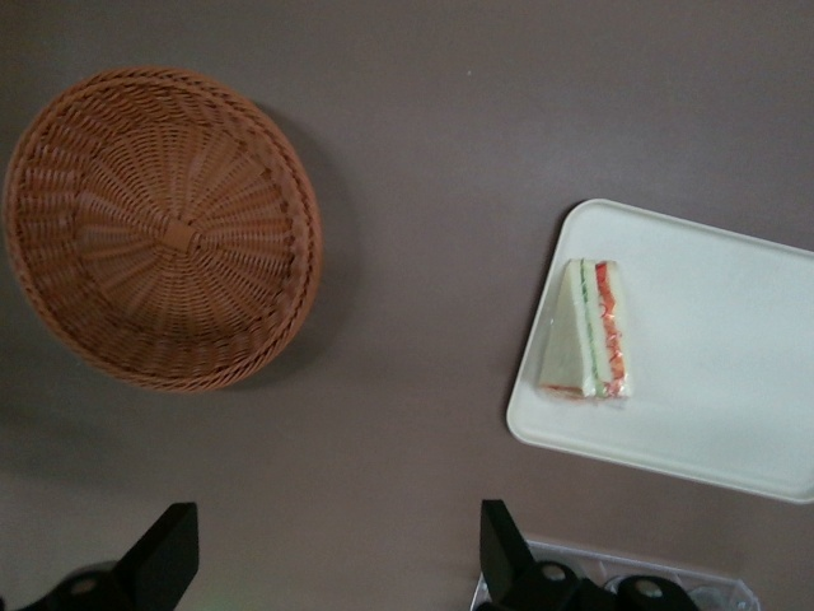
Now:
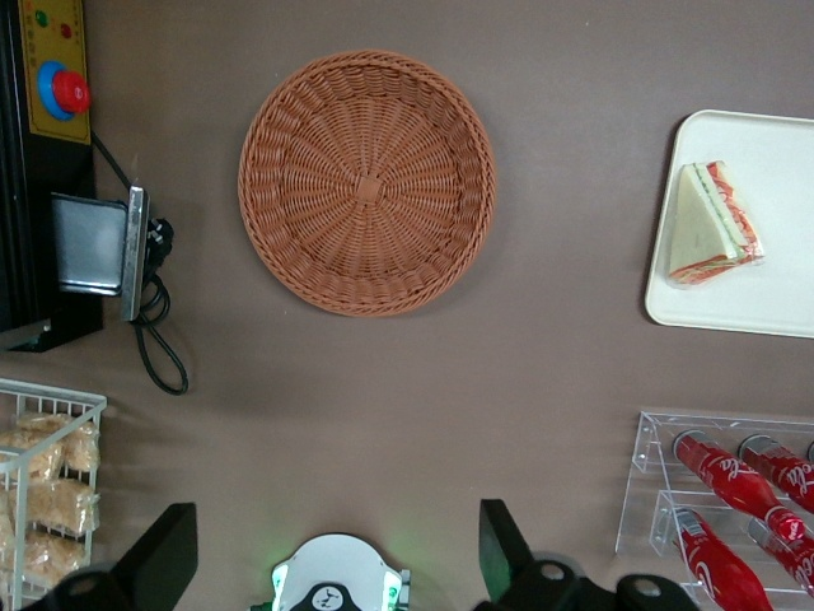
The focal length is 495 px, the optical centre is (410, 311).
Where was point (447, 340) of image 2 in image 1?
[269, 422]
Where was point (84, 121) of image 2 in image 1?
out of view
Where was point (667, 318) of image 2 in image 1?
[531, 435]
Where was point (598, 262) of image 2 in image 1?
[457, 358]
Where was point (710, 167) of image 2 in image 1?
[599, 267]
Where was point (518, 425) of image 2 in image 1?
[347, 529]
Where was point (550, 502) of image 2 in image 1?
out of view
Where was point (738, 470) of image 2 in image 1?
out of view
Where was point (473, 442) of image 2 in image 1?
[293, 540]
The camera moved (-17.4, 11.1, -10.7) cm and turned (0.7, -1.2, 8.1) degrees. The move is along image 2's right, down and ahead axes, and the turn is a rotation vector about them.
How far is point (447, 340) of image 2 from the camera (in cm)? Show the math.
Match in image 1: (269, 422)
Lens distortion: small
With the camera's turn undone = (269, 422) rotated by (-0.7, 1.2, -8.1) degrees = (297, 446)
Parallax in x = 297 - 447 = -150 px
Pixels from centre = 297 - 410 = -113 px
Depth = (focal length · move right - pixels from centre · move ahead) / parallax = (495 · (-17.4) - (-113) · (-10.7)) / (-150) = (-8613 - 1209.1) / (-150) = -9822.1 / (-150) = 65.5 cm
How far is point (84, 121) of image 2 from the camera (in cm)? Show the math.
Match in image 1: out of view, so can't triangulate
Depth ≈ 57.2 cm
